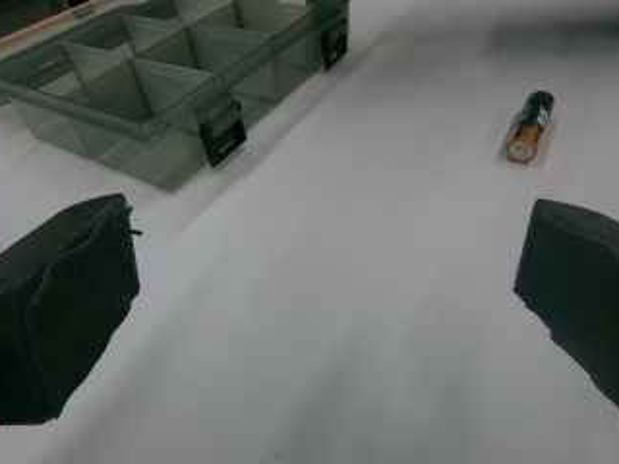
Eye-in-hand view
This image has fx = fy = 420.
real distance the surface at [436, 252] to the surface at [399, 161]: 2.5 in.
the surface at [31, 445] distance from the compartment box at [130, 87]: 7.3 in.
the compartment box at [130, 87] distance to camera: 9.3 in.
